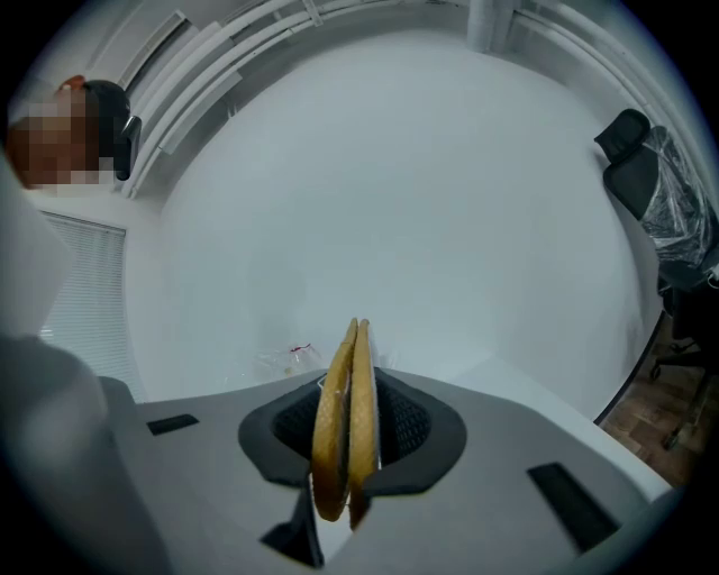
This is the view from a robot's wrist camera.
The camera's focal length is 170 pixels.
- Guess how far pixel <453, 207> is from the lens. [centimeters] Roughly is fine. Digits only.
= 42
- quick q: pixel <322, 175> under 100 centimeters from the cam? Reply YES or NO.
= YES
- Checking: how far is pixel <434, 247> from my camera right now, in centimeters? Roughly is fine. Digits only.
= 42
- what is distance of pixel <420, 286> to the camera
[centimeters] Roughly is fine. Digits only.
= 43
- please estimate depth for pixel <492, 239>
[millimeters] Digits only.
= 388
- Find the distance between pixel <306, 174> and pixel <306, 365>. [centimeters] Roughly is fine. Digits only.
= 63
